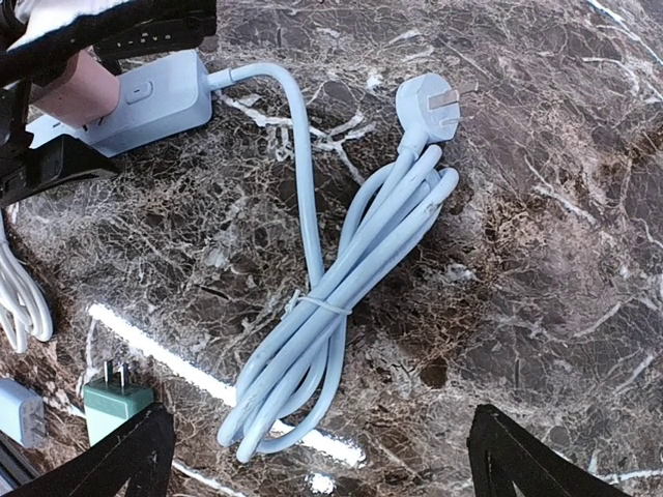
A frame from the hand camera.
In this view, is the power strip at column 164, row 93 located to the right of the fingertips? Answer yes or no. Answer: No.
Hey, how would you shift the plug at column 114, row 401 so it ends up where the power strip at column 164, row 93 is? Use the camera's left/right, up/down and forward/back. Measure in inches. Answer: Right by 1.0 inches, then up by 6.8 inches, then forward by 0.5 inches.
